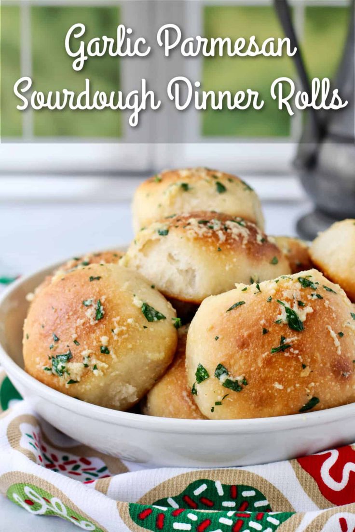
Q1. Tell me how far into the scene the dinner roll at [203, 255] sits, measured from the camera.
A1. The z-distance from the camera to the dinner roll at [203, 255] is 17.3 inches.

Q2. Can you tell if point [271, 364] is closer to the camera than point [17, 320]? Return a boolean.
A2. True

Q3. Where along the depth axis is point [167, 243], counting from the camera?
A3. Point [167, 243] appears at a camera distance of 17.6 inches.

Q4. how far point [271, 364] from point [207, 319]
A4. Point [207, 319] lies at a distance from point [271, 364] of about 1.3 inches.

